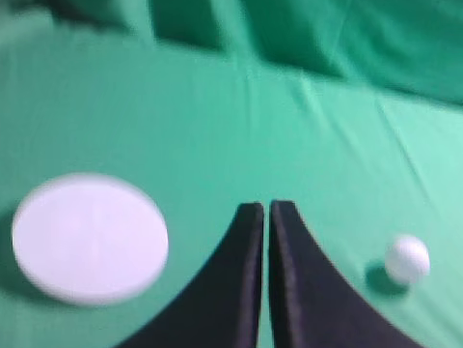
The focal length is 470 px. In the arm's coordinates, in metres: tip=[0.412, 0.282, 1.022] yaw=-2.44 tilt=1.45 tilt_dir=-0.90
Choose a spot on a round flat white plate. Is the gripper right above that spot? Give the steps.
Round flat white plate: pixel (90, 237)
Where the gripper would land: below the picture
Error right in the picture: about -0.083 m
Error up in the picture: about 0.193 m
Picture right, in the arm's axes = (cos(yaw), sin(yaw)) = (cos(-2.44), sin(-2.44)) = (-0.764, -0.645)
Picture up, in the arm's axes = (-sin(yaw), cos(yaw)) = (0.645, -0.764)
Move = error right * picture right + error up * picture up = -0.083 * (-0.764, -0.645) + 0.193 * (0.645, -0.764) = (0.188, -0.094) m
New position = tip + move = (0.412, 0.282) + (0.188, -0.094) = (0.600, 0.188) m
Distance to move = sqrt(0.188^2 + (-0.094)^2) = 0.210 m
Lined up (within 0.02 m)? 0.210 >= 0.02, so no
